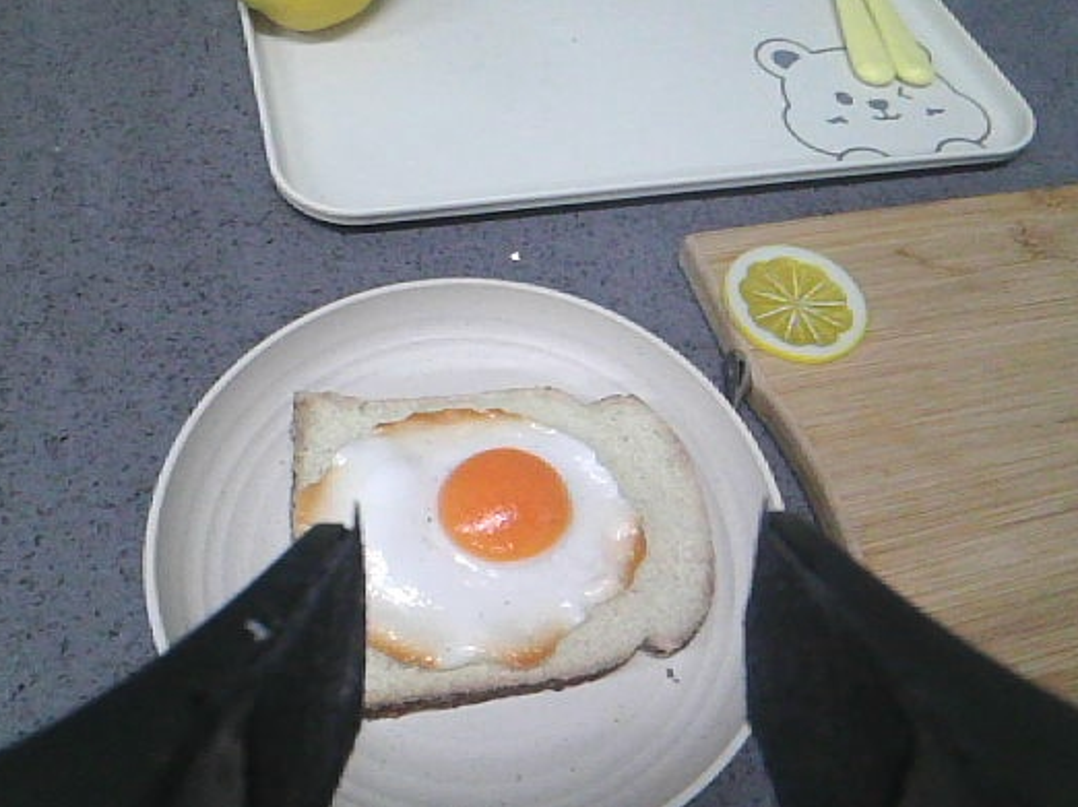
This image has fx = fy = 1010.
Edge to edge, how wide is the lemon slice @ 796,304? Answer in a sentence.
Edge to edge, the lemon slice @ 796,304 spans 6cm.
